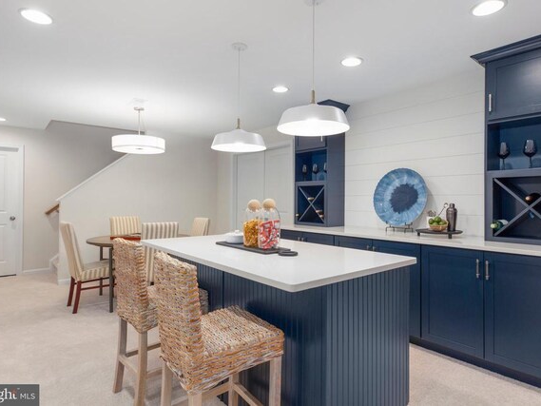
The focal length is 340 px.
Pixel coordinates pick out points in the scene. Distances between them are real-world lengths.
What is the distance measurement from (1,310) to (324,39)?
14.6 feet

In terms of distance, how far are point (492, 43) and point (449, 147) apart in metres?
1.00

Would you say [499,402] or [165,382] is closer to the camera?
[165,382]

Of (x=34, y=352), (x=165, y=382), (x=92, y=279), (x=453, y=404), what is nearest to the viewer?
(x=165, y=382)

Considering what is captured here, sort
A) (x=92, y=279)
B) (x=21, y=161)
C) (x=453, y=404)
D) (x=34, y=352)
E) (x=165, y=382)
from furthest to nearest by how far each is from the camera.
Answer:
(x=21, y=161), (x=92, y=279), (x=34, y=352), (x=453, y=404), (x=165, y=382)

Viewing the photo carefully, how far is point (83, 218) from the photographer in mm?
5246

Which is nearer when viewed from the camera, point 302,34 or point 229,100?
point 302,34

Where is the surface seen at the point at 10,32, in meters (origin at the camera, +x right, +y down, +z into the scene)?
(-1.88, -1.23, 2.51)

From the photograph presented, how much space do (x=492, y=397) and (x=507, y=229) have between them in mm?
1262

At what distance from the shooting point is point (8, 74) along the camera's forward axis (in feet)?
10.9

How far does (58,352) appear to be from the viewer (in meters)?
2.87

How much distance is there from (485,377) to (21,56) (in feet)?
14.6

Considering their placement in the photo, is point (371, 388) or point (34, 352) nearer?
point (371, 388)

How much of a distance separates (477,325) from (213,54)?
117 inches

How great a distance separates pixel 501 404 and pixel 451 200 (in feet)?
5.70

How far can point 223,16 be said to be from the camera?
225 cm

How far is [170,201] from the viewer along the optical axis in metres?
6.22

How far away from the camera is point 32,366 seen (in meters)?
2.62

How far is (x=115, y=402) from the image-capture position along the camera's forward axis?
215cm

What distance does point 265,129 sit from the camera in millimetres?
5608

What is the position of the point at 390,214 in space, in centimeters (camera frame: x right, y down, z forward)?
(129, 12, 365)

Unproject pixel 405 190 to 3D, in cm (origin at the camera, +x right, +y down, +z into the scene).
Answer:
(142, -13, 356)

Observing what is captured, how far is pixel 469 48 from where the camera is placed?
2624 mm
